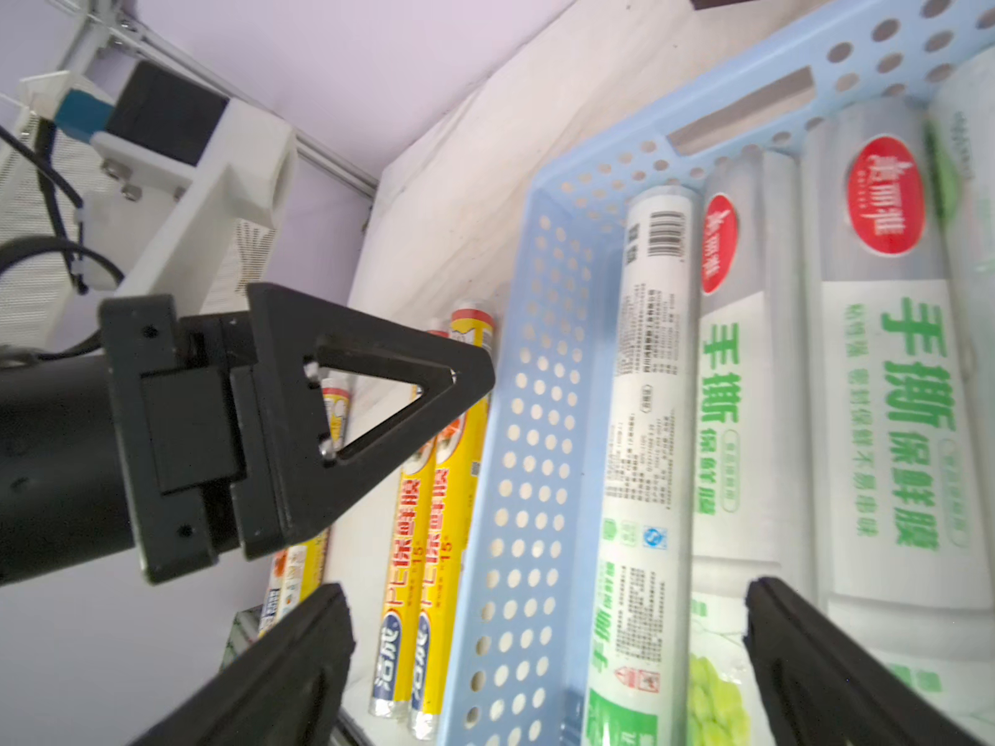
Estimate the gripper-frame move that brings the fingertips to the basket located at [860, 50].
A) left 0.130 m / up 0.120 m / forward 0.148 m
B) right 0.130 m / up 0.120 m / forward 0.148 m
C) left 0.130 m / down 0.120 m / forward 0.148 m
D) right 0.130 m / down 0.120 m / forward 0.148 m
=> B)
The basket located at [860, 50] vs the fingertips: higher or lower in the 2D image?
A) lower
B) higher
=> B)
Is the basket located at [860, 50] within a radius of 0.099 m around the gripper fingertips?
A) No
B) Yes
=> A)
